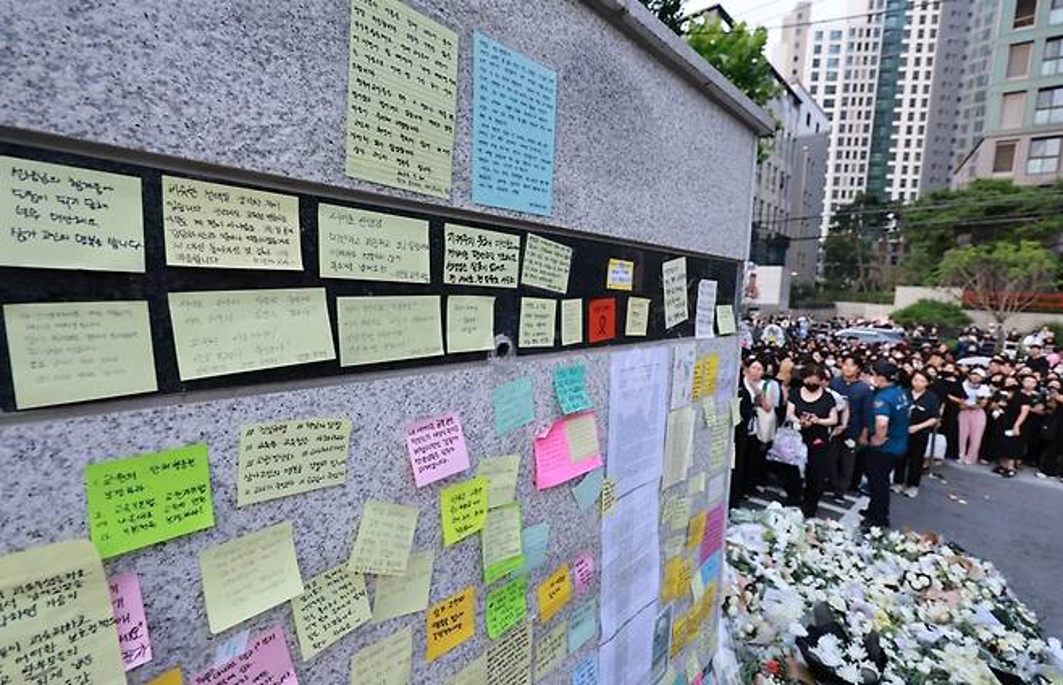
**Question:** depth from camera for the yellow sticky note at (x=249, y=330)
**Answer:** That's 45.1 centimetres.

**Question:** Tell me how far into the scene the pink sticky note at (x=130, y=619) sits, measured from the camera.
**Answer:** Somewhere near 41.2 centimetres.

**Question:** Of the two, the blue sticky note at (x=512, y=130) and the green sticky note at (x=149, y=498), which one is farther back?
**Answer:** My answer is the blue sticky note.

